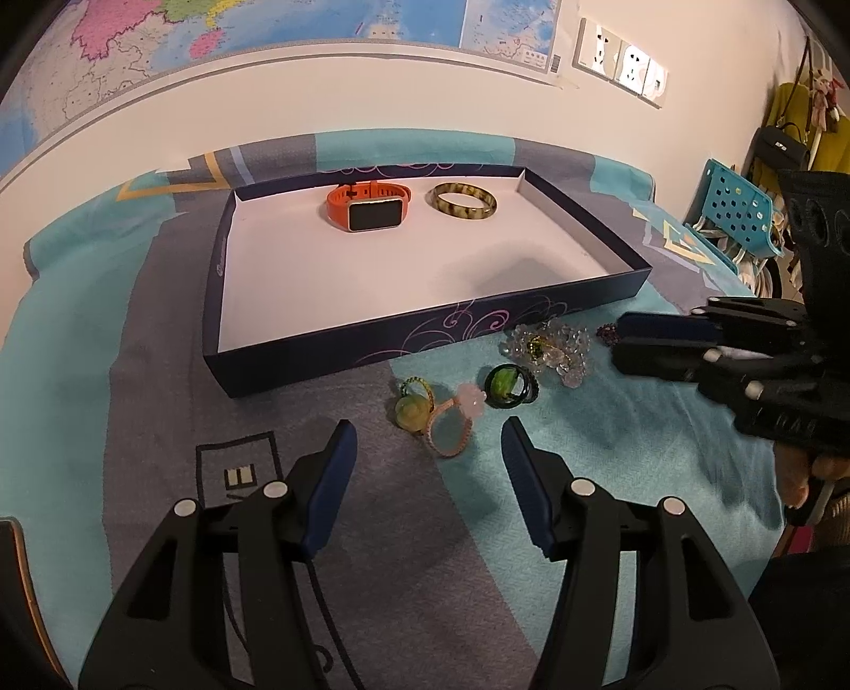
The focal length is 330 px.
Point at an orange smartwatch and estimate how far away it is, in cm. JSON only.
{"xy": [358, 207], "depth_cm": 21.8}
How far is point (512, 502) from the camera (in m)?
0.12
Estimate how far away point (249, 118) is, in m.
0.24
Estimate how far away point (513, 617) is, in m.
0.09
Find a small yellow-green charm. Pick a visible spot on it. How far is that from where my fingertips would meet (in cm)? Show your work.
Where the fingertips would meet: at (427, 427), depth ≈ 13.1 cm
Small yellow-green charm: at (414, 408), depth ≈ 13.9 cm
Forward = object depth - fingertip depth = 13.9 - 13.1 = 0.8 cm
Right of the fingertips ≈ -0.6 cm
Down from the fingertips ≈ -0.6 cm
Distance = √(forward² + right² + down²) = √(0.8² + (-0.6)² + (-0.6)²) = 1.2 cm
